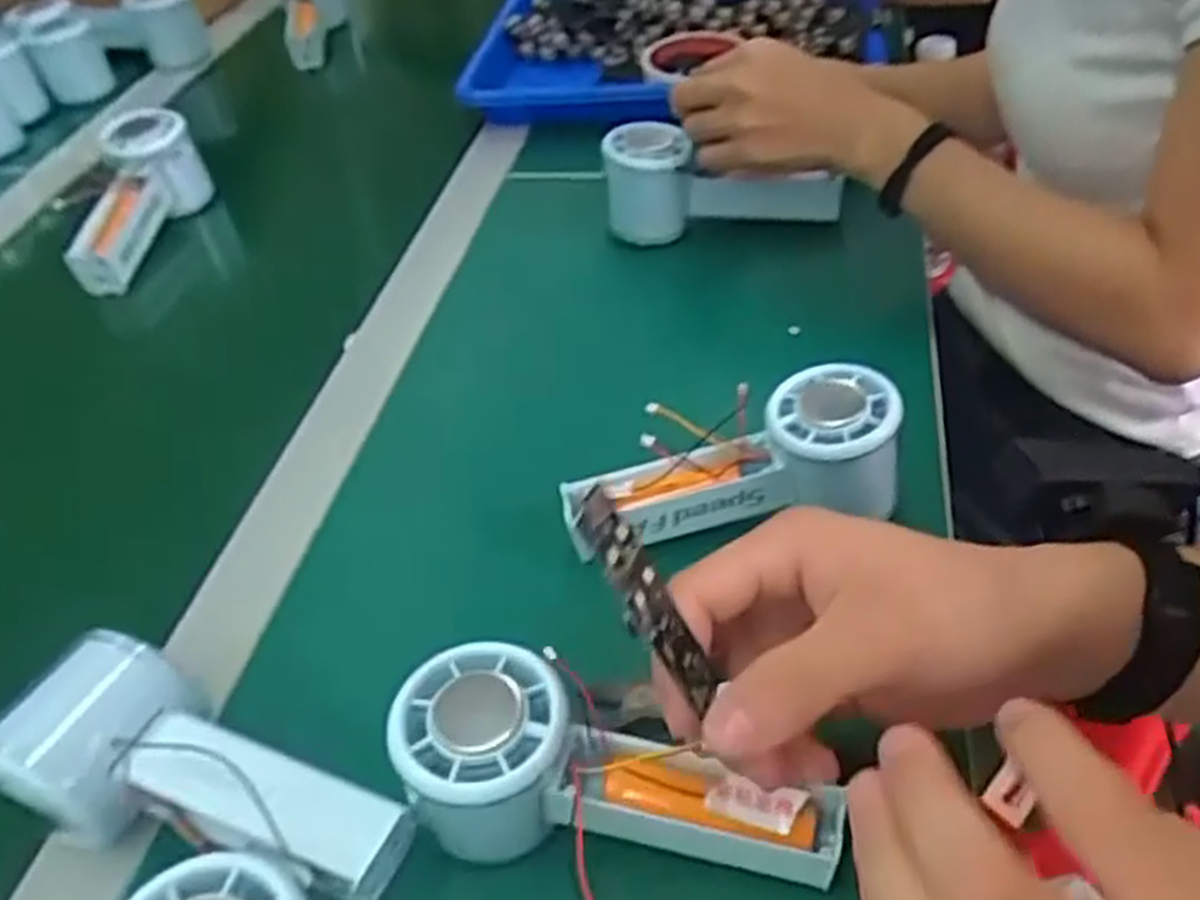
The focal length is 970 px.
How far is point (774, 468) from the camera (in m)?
0.408
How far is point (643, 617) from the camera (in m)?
0.274
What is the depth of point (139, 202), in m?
0.644
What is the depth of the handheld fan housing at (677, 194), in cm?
62.9
